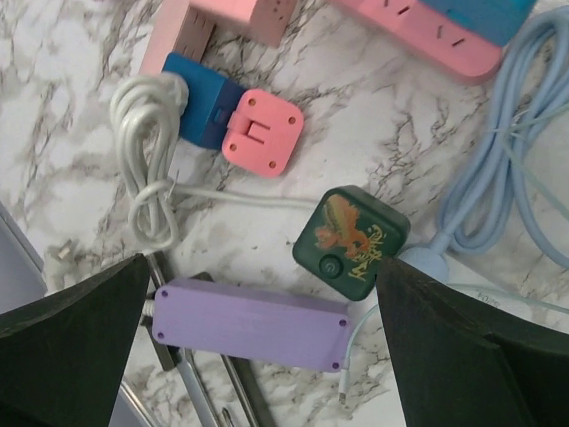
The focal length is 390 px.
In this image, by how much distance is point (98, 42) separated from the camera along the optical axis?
1.358ft

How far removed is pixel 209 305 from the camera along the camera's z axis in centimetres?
31.2

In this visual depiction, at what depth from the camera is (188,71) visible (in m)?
0.308

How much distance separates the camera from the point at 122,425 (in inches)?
17.61

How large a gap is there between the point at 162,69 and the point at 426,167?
225mm

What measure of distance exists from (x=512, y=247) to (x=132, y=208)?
0.297 m

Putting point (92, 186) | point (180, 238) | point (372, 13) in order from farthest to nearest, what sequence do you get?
point (92, 186)
point (180, 238)
point (372, 13)

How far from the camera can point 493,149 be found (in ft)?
0.869

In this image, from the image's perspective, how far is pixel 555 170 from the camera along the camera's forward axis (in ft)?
0.914

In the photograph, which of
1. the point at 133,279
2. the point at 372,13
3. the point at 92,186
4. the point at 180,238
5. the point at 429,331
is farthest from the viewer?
the point at 92,186

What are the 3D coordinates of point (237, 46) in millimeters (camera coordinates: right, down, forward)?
(-43, -153, 358)

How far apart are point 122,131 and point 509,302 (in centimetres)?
28.9

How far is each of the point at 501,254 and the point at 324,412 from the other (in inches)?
7.99

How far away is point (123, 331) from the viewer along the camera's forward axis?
12.5 centimetres

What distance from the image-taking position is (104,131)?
1.370 ft

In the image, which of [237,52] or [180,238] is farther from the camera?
[180,238]

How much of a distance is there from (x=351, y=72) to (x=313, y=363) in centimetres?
23.9

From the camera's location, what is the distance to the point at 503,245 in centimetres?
29.3

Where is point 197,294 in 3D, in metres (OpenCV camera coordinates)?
(-0.070, 0.065, 0.312)

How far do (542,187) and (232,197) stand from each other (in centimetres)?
24.7

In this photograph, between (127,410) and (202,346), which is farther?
(127,410)

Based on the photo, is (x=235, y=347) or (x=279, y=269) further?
(x=279, y=269)

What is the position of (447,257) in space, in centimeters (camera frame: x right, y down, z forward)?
(11.6, 3.1, 27.9)
